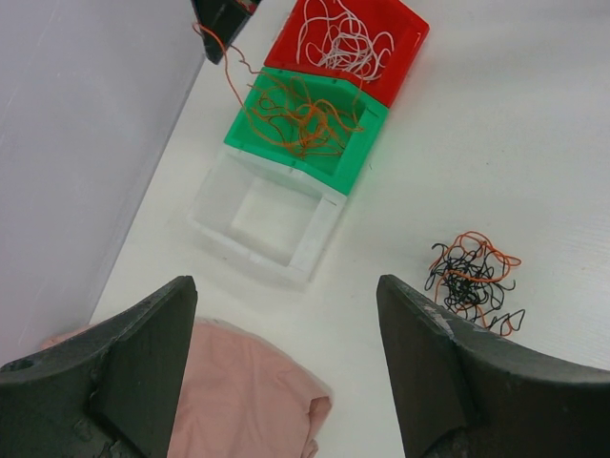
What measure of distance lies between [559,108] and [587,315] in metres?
0.22

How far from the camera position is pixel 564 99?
45.1 cm

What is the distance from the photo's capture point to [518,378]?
0.06 meters

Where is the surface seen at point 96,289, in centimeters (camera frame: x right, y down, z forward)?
(-36.8, 10.7, 71.0)

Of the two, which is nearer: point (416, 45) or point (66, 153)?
point (416, 45)

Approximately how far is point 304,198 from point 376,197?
10.1 cm

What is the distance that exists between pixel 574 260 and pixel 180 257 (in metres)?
0.51

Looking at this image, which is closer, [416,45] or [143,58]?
[416,45]

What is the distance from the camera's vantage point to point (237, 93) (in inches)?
26.86

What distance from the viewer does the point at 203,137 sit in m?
0.69

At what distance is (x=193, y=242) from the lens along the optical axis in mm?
634

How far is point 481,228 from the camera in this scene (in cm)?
45.1

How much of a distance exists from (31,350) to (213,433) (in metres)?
0.36

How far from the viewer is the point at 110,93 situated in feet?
2.15

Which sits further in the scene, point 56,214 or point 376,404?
point 56,214

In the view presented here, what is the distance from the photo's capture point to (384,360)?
457 mm

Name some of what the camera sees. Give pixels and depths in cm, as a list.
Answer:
- pink cloth [243, 391]: 50.7 cm

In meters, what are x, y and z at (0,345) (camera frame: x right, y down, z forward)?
(-0.465, 0.178, 0.605)
